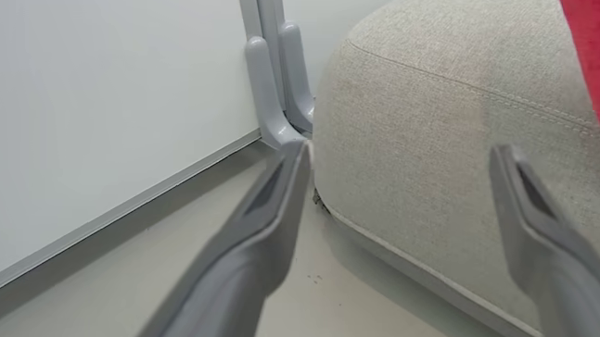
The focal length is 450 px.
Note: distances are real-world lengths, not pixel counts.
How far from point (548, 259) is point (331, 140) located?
0.437 metres

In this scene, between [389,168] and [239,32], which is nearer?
[389,168]

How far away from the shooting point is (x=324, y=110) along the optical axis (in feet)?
1.693

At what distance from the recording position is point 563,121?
1.079 feet

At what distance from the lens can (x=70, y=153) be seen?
629 millimetres

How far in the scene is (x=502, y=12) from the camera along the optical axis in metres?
0.434

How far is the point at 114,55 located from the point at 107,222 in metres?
0.244

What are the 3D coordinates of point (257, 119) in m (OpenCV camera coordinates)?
(-0.070, -0.086, 0.814)

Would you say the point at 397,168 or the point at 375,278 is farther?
the point at 375,278

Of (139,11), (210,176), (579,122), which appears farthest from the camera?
(210,176)

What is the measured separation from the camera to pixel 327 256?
67.4cm

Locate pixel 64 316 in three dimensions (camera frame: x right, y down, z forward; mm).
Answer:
(-306, 195, 649)

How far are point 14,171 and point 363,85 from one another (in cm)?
43.0

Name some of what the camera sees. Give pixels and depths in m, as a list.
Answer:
- grey upright post [276, 43]: 0.782 m

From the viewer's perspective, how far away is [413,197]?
0.448m

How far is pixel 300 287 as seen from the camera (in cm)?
63.4

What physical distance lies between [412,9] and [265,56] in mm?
330

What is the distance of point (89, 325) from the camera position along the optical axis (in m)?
0.631
